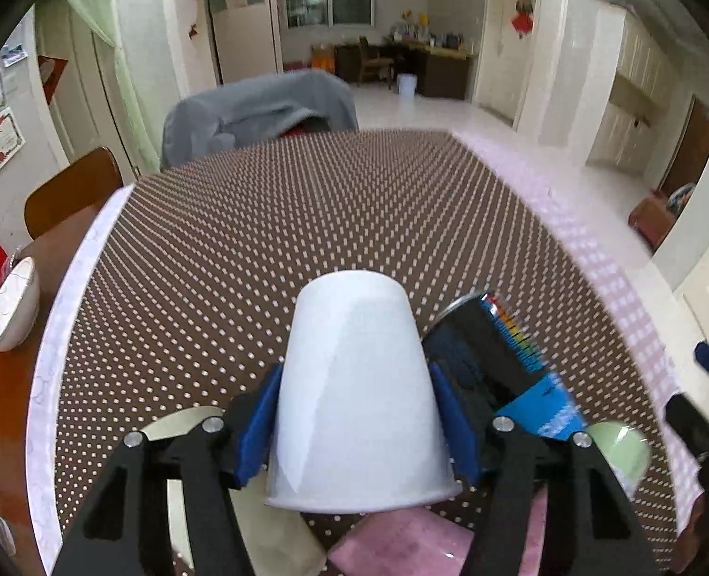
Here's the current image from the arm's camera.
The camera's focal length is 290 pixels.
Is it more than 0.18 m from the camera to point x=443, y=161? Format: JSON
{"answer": true}
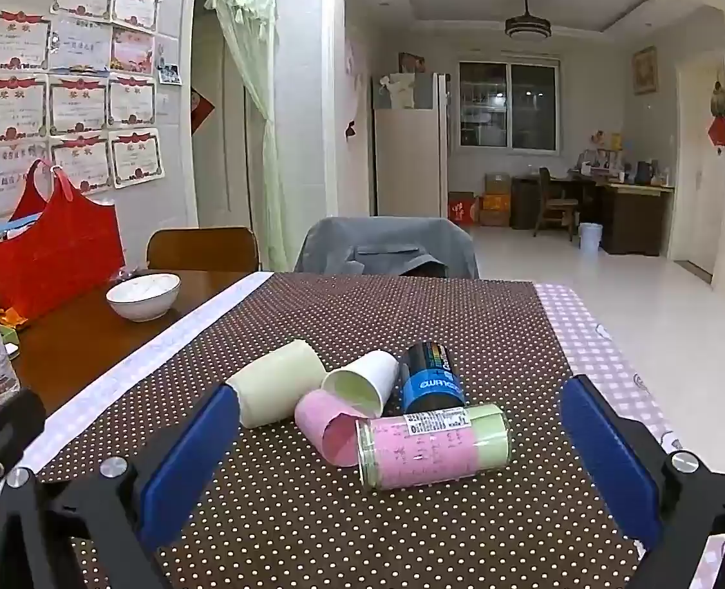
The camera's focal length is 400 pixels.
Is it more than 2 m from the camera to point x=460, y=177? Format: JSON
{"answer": true}
